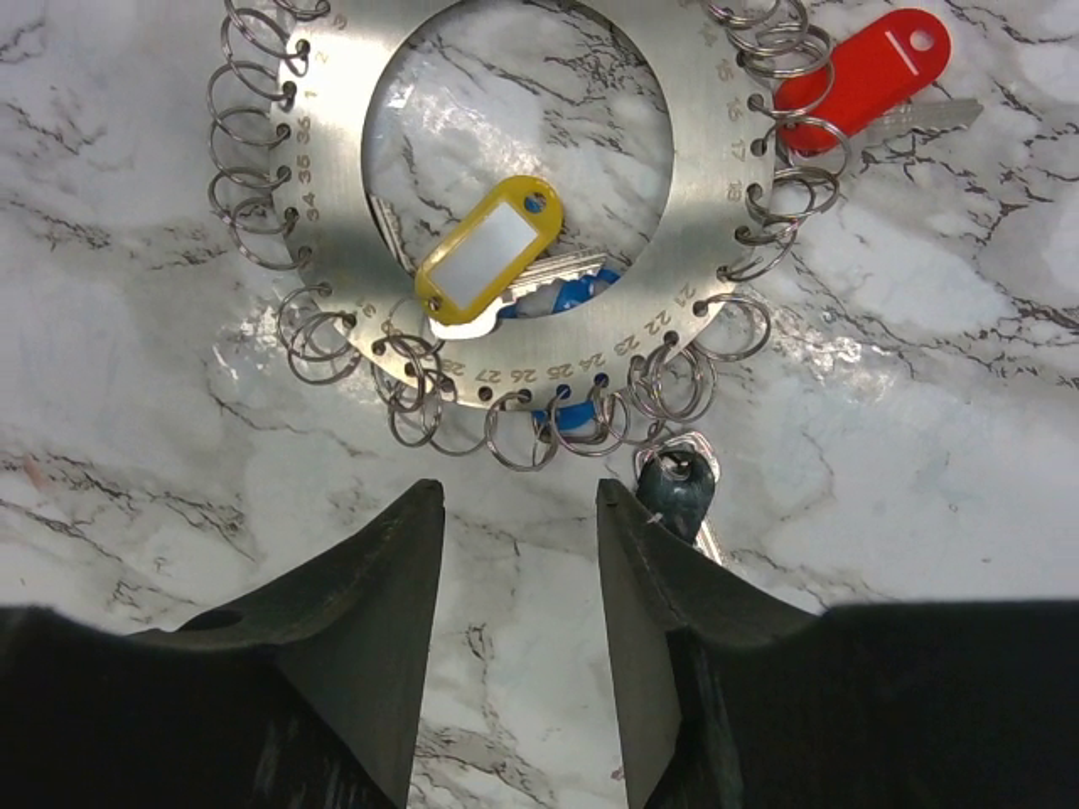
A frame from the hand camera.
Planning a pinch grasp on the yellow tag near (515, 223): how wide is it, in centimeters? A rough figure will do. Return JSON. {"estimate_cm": 2}
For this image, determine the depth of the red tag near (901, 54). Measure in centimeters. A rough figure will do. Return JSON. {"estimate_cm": 17}
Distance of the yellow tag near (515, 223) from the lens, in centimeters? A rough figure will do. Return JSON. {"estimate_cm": 18}
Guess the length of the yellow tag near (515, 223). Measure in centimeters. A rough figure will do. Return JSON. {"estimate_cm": 5}
